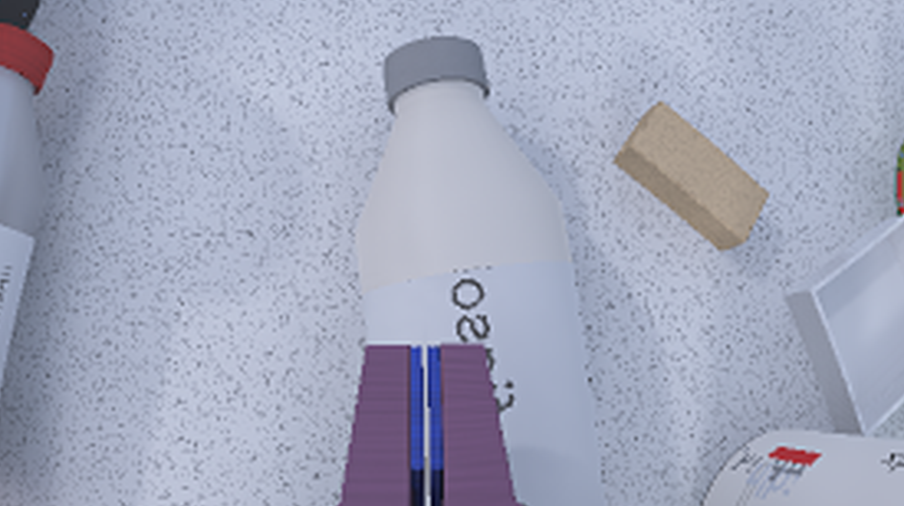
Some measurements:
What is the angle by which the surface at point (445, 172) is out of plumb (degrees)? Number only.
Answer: 62
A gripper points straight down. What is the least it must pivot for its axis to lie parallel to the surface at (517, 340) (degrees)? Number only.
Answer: 80
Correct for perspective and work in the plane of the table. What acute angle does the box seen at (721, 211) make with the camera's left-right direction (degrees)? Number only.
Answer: 37
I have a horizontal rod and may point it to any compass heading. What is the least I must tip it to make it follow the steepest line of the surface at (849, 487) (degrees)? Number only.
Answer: 90
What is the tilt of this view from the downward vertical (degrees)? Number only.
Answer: 12
